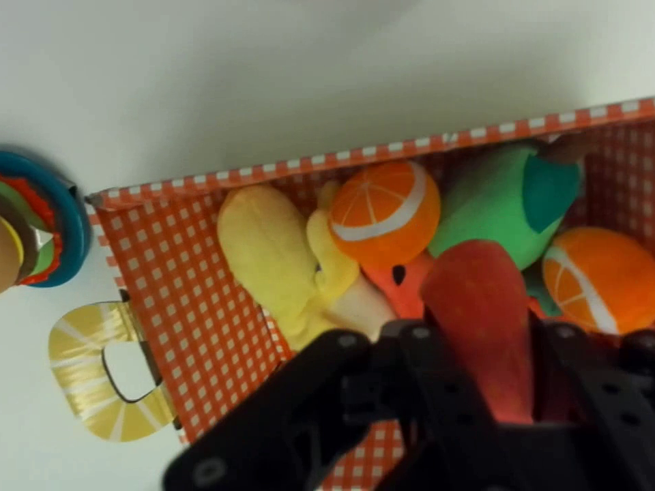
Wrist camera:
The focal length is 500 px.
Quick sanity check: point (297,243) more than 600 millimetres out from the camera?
no

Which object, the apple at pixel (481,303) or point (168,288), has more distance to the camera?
point (168,288)

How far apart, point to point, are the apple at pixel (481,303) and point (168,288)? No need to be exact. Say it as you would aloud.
one hundred seventy-nine millimetres

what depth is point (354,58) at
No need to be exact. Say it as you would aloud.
two hundred eighty-one millimetres

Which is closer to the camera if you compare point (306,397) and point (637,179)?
point (306,397)

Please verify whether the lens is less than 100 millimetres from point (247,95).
no

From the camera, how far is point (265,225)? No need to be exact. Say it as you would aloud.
two hundred seventy-one millimetres

